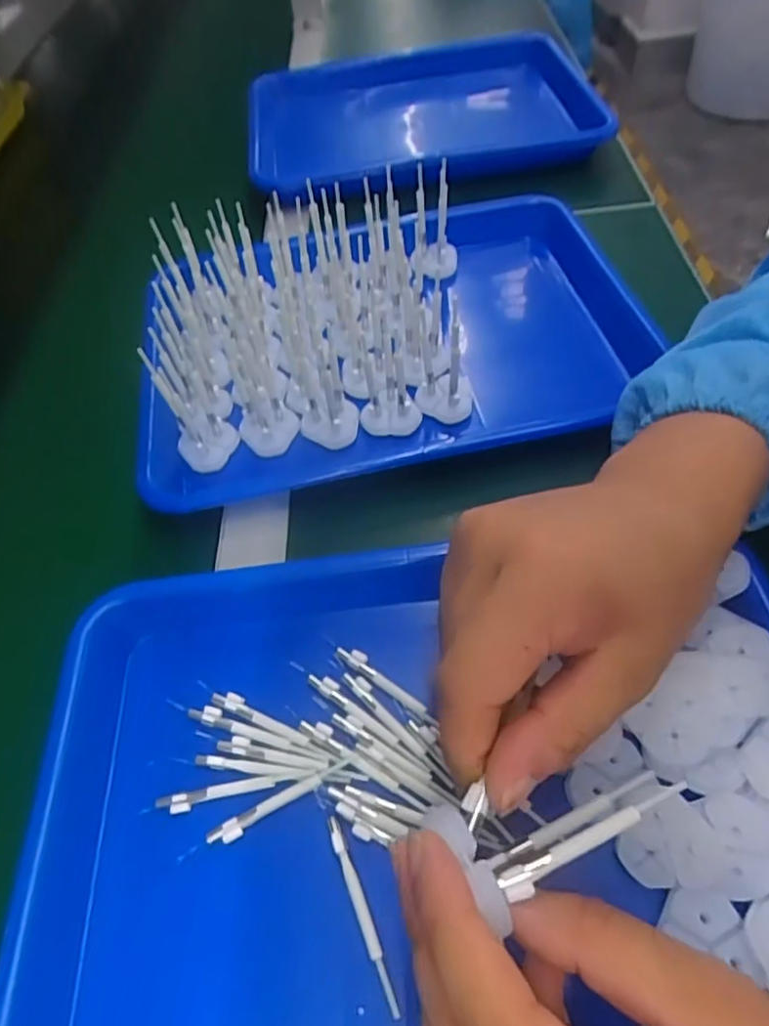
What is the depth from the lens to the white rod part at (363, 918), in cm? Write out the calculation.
Edge pixels: (331, 815), (398, 1021)
Real size across the view ≈ 8.5 cm
Size in pixels = √((398 − 331)² + (1021 − 815)²) = 217 px
Focal length ≈ 620 px
Distance = focal length × real size ÷ size in pixels = 620 × 8.5 ÷ 217 = 24.3 cm
